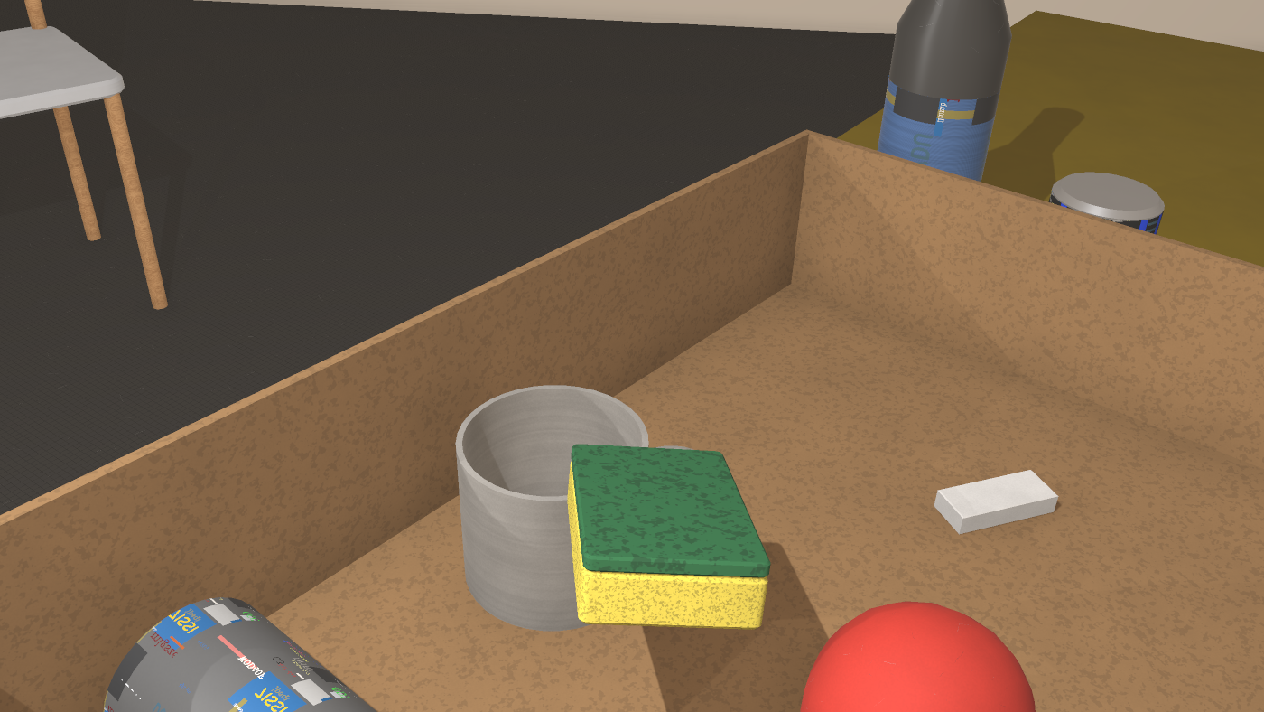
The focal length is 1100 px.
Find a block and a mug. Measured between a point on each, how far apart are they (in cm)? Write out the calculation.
Block: at (995, 501), depth ~ 59.0 cm
Mug: at (525, 528), depth ~ 48.7 cm
Offset across the image ~ 24.2 cm
Depth offset = 59.0 - 48.7 = 10.3 cm
Straight-line distance = sqrt(offset across the image**2 + depth offset**2) = sqrt(24.2**2 + 10.3**2) = 26.3 cm
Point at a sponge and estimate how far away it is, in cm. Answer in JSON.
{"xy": [663, 539], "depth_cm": 39.3}
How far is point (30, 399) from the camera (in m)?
1.89
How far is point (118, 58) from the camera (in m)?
3.46
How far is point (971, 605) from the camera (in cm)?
54.1
